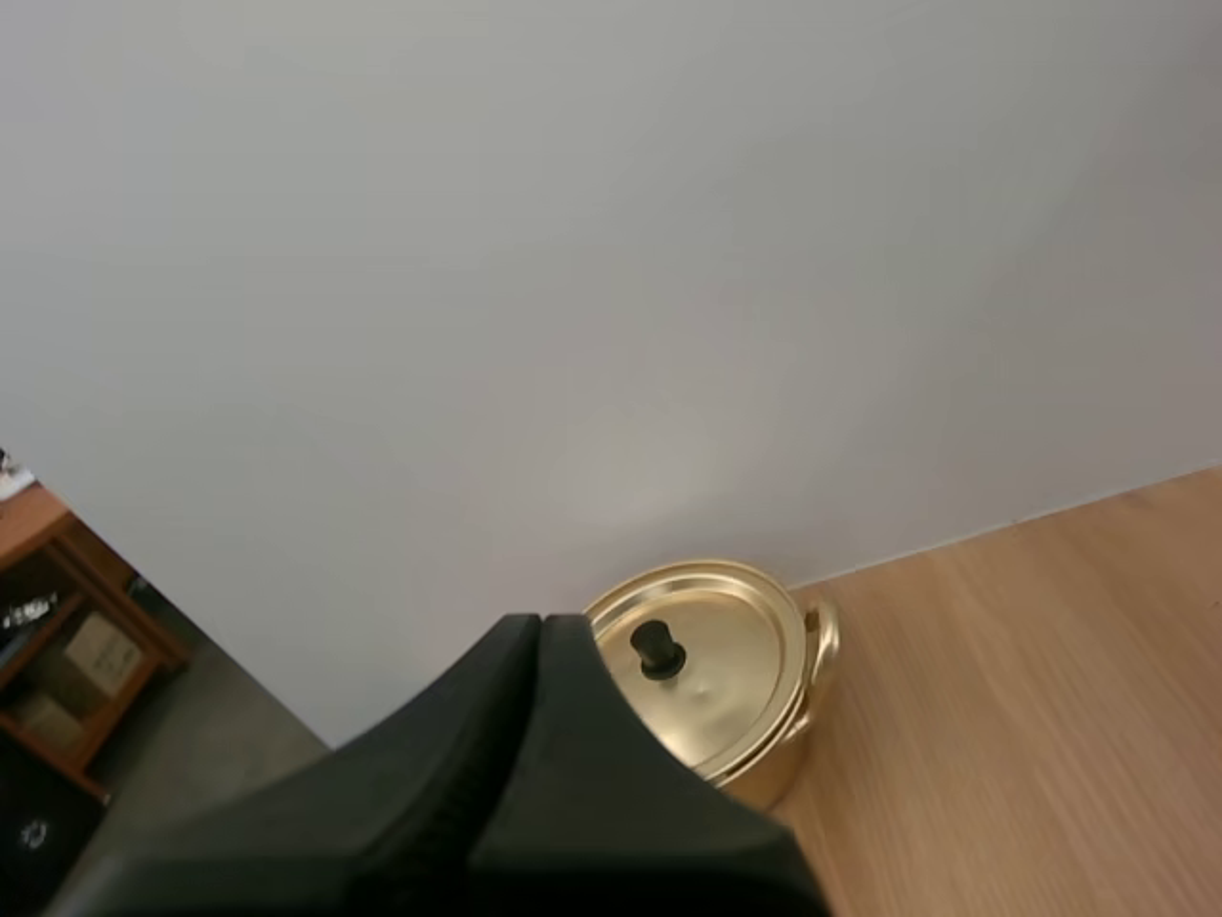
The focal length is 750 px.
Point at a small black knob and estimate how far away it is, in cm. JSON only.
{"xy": [661, 648], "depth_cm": 42.1}
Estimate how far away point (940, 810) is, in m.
0.378
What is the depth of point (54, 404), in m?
0.467
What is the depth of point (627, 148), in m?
0.381
